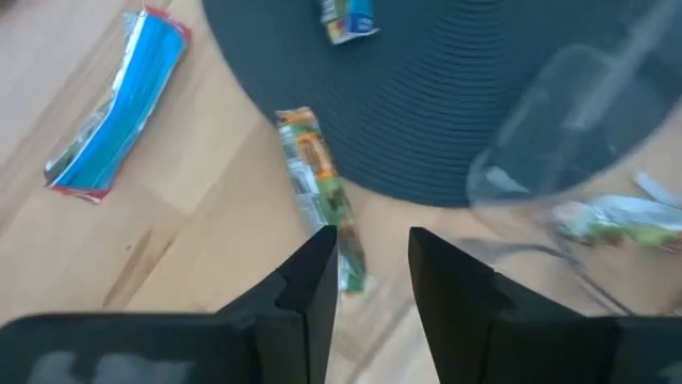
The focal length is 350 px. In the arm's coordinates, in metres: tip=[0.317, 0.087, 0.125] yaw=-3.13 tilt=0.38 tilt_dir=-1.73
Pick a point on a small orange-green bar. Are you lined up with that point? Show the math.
Small orange-green bar: at (318, 192)
Going straight down, the gripper lands at: (344, 223)
Offset right in the picture ≈ -0.017 m
Offset up in the picture ≈ 0.019 m
Picture right, in the arm's axes = (cos(yaw), sin(yaw)) = (cos(-3.13), sin(-3.13)) = (-1.000, -0.012)
Picture up, in the arm's axes = (-sin(yaw), cos(yaw)) = (0.012, -1.000)
Move = offset right * picture right + offset up * picture up = -0.017 * (-1.000, -0.012) + 0.019 * (0.012, -1.000) = (0.017, -0.019) m
New position = tip + move = (0.317, 0.087) + (0.017, -0.019) = (0.334, 0.068) m
Distance to move = sqrt(0.017^2 + (-0.019)^2) = 0.025 m
Lined up (within 0.02 m)? 0.025 >= 0.02, so no
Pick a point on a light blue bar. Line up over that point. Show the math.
Light blue bar: at (116, 108)
Going straight down, the gripper lands at: (344, 223)
Offset right in the picture ≈ -0.135 m
Offset up in the picture ≈ 0.068 m
Picture right, in the arm's axes = (cos(yaw), sin(yaw)) = (cos(-3.13), sin(-3.13)) = (-1.000, -0.012)
Picture up, in the arm's axes = (-sin(yaw), cos(yaw)) = (0.012, -1.000)
Move = offset right * picture right + offset up * picture up = -0.135 * (-1.000, -0.012) + 0.068 * (0.012, -1.000) = (0.136, -0.066) m
New position = tip + move = (0.317, 0.087) + (0.136, -0.066) = (0.453, 0.021) m
Distance to move = sqrt(0.136^2 + (-0.066)^2) = 0.151 m
Already lined up (within 0.02 m)? 0.151 >= 0.02, so no
